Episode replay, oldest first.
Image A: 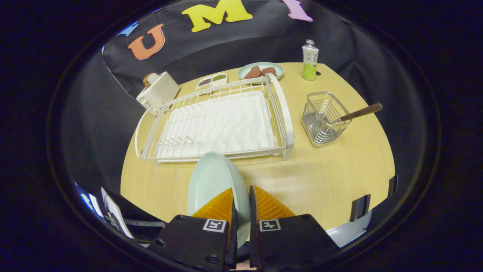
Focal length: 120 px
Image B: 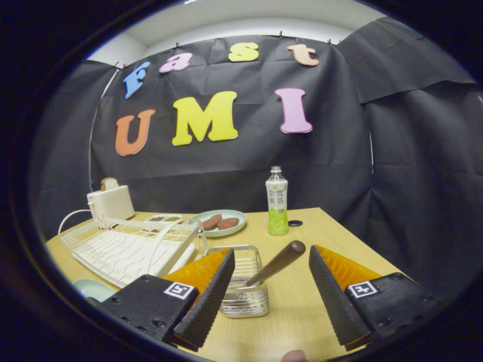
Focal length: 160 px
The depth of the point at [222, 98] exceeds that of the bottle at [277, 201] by 13 inches.
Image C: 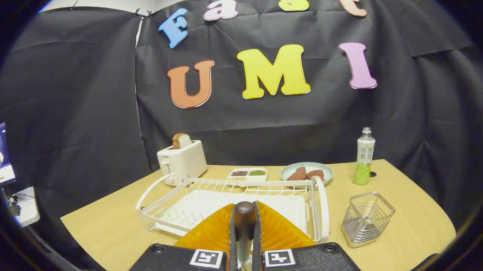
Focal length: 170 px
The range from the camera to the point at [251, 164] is 36 inches.
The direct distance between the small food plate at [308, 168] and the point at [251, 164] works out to 14 inches.
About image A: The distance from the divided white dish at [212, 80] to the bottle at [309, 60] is 17 inches.
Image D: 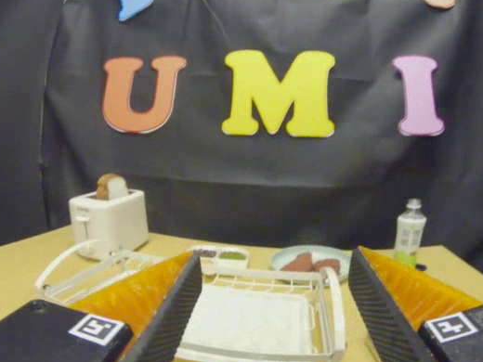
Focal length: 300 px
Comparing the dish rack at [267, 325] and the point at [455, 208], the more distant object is the point at [455, 208].
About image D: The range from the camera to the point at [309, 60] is 34 inches.
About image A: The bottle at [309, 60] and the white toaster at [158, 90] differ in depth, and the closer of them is the bottle.
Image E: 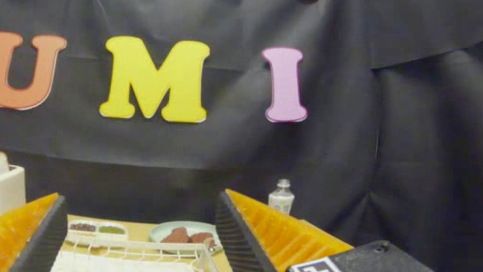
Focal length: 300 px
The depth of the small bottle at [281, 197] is 27 inches.
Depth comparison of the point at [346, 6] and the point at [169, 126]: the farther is the point at [346, 6].
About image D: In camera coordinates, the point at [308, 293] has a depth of 21 inches.
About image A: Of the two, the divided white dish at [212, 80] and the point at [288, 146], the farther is the divided white dish at [212, 80].
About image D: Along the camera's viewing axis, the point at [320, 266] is 25 inches out.
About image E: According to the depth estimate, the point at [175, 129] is 38 inches from the camera.
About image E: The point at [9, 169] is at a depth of 22 inches.
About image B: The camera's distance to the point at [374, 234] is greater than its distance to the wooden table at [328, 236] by 10 inches.
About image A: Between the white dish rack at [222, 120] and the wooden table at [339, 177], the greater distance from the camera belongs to the white dish rack.
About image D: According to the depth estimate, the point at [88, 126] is 38 inches from the camera.
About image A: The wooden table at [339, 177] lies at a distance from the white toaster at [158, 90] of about 28 inches.
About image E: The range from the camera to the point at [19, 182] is 23 inches.
